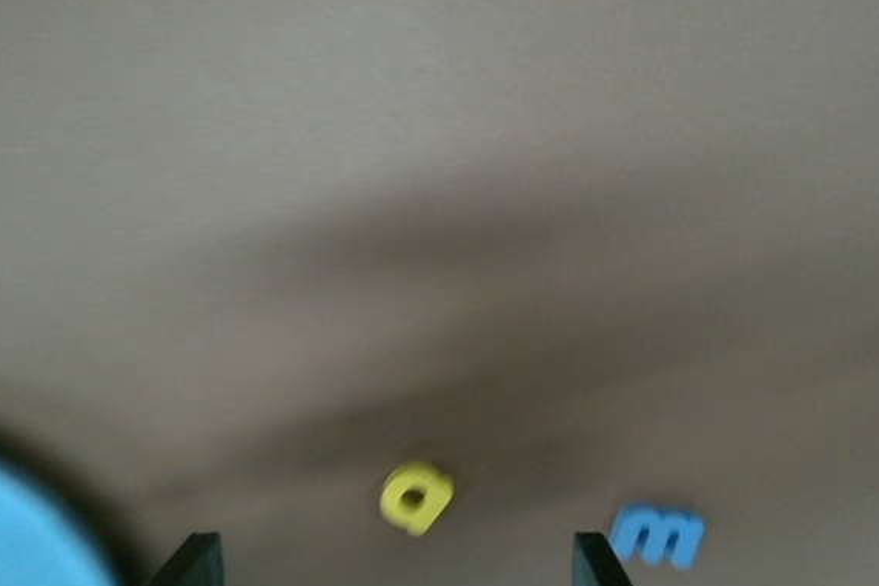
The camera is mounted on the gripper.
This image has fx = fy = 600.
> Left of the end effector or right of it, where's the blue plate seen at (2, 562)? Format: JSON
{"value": "left"}
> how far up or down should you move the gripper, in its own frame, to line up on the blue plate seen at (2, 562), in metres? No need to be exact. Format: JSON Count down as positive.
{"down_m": 0.04}
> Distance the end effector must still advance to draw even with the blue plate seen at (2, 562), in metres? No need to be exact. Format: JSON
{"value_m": 0.07}
